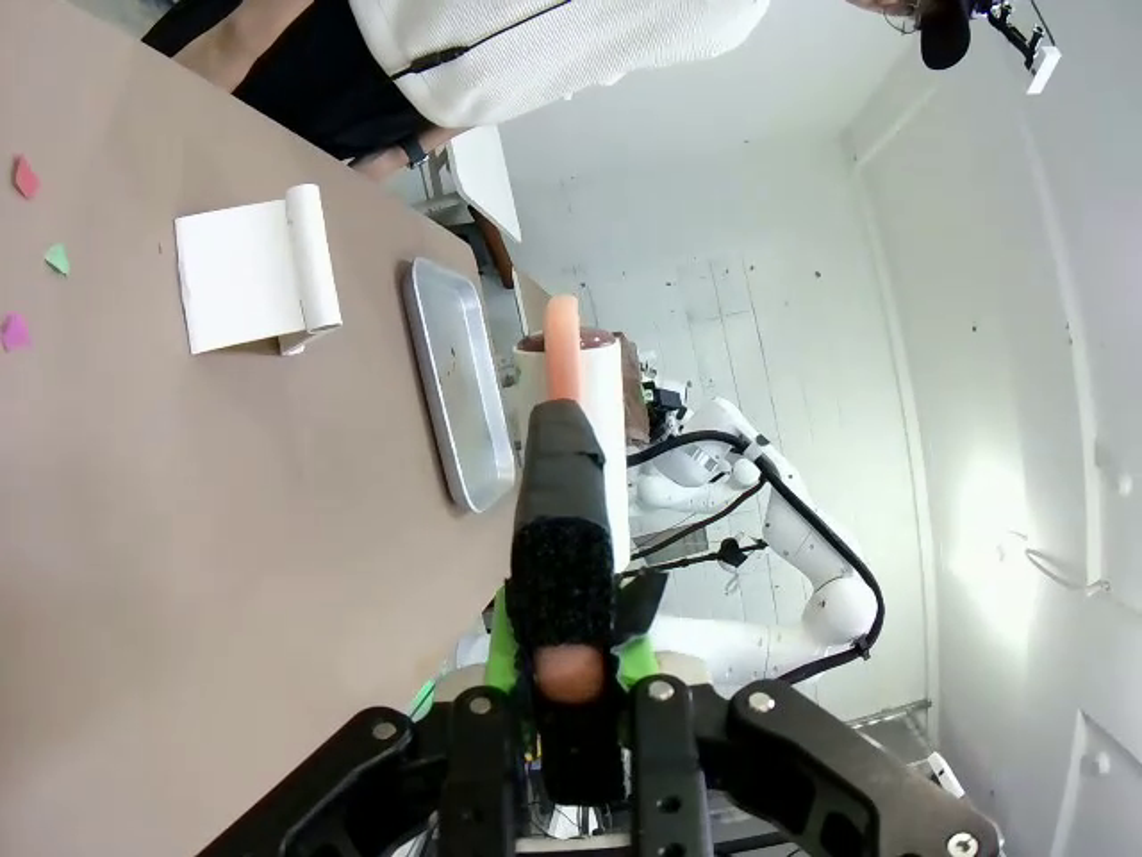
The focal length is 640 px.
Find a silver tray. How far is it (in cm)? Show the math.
Location: (441, 302)
Opposite edges: (433, 263), (489, 506)
Size in the image = √((489 - 433)² + (506 - 263)²) = 249 px
True size ≈ 37.7 cm
Distance from the camera = focal length · true size / size in the image = 640 · 37.7 / 249 = 96.9 cm
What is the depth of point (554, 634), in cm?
11.7
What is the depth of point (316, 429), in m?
0.549
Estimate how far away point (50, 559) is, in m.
0.245
